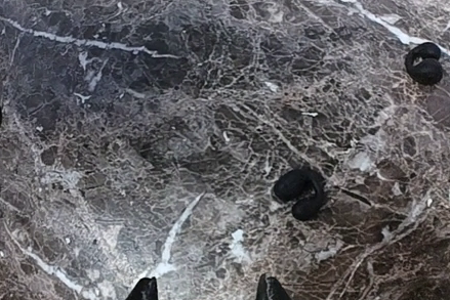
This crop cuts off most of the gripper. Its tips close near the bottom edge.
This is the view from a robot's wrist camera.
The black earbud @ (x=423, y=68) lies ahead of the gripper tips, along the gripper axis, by 9.9 centimetres.
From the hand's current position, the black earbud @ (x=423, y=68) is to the right.
